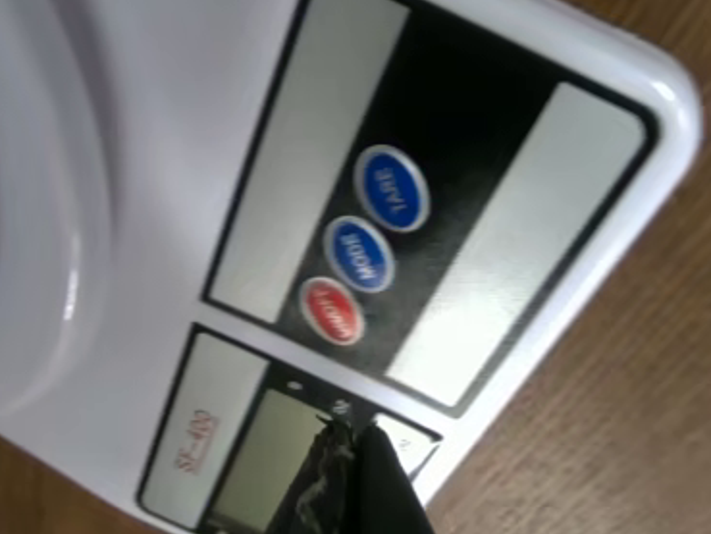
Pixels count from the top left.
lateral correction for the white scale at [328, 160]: left 0.005 meters
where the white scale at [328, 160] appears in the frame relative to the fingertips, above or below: above
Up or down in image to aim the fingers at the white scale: up
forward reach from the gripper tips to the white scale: 0.027 meters
